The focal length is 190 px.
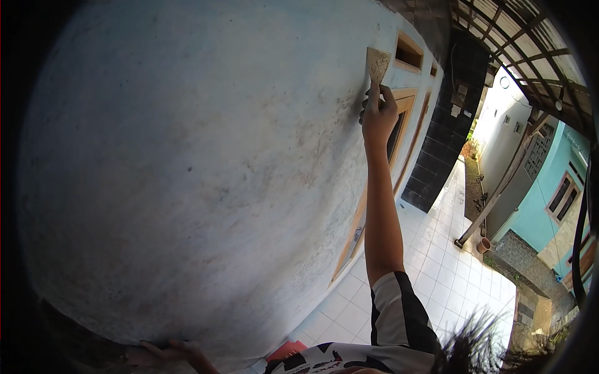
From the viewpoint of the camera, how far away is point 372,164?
1.134ft

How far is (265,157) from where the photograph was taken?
243mm

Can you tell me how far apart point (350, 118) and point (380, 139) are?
8.1 centimetres

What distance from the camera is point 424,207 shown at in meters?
2.983

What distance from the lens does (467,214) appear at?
3.027m

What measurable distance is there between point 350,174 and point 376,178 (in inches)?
7.12

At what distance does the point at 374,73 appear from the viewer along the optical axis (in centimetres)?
31.3

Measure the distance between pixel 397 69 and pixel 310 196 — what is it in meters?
0.460

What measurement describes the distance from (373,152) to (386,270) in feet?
0.760

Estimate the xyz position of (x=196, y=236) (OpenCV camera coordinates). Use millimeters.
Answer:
(-140, 56, 205)

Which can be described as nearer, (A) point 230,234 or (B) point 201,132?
(B) point 201,132

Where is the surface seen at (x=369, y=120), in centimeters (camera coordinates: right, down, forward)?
(10.8, -13.0, 32.2)

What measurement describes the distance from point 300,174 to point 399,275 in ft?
0.908

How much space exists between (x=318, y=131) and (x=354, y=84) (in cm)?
12.2

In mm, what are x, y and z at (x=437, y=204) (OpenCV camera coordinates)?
(2587, 261, 3264)

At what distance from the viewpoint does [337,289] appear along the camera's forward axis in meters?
2.004

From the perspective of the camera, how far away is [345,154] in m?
0.432

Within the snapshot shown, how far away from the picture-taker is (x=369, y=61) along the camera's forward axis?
0.296 meters

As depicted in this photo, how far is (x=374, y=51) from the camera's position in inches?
11.06
